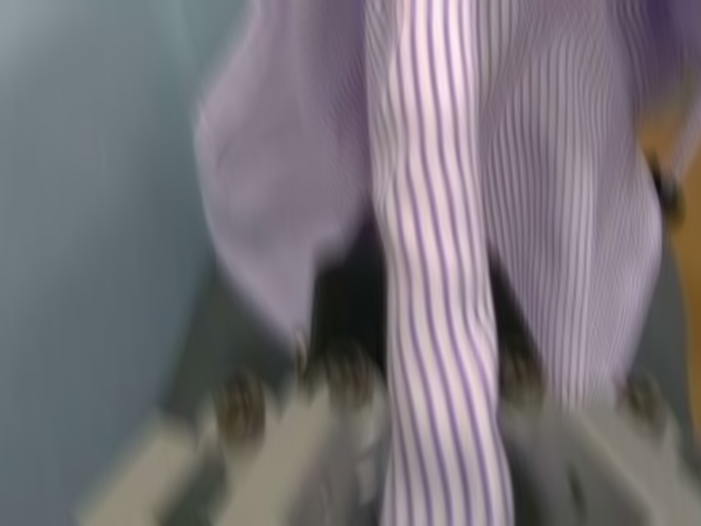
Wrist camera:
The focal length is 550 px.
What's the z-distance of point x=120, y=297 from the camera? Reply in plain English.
About 62.8 cm.

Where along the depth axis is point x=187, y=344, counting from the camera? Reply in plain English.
I'd say 74.5 cm.

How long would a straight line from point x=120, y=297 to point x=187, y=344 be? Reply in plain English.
That's roughly 13.6 cm.

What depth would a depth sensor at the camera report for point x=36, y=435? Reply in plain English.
Somewhere near 51.4 cm.

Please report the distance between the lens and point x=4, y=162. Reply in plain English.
Estimated at 48.0 cm.

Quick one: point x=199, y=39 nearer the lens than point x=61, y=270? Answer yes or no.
No

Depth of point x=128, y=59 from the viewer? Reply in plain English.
Depth: 63.5 cm.

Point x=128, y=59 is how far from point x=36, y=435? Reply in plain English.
I'd say 32.8 cm.

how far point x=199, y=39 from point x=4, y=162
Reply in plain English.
Looks like 31.0 cm.

